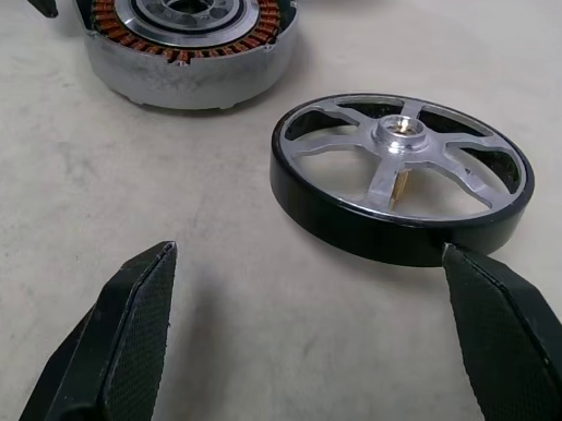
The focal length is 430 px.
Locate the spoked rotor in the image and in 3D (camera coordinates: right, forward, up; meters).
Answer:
[402,175], at (0.037, 0.133, 0.011)

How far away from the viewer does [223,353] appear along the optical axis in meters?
0.115

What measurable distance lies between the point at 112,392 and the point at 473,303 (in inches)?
2.71

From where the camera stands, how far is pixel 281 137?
0.458ft

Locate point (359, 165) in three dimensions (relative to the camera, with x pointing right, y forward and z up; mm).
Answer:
(29, 159, 17)

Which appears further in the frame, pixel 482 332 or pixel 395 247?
pixel 395 247

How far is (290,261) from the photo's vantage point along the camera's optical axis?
133 mm

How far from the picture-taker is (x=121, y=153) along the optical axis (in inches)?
5.88

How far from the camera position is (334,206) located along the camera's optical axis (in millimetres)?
118

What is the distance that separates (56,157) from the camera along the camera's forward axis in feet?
0.473

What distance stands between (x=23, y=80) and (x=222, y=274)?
0.117m

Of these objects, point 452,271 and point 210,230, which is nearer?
point 452,271

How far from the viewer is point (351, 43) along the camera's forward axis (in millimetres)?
213

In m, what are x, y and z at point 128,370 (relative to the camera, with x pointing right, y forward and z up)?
(-0.024, 0.068, -0.025)

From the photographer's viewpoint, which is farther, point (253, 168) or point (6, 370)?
point (253, 168)

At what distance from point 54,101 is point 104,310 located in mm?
120

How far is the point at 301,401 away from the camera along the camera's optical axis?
11.1 cm

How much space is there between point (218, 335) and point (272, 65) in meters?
0.102
